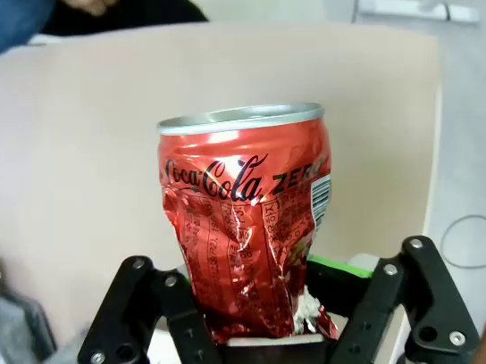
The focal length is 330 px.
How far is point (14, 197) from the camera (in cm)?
32.2
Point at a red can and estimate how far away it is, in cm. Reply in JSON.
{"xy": [246, 171], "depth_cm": 9.2}
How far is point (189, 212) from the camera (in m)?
0.099
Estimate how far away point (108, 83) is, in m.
0.282
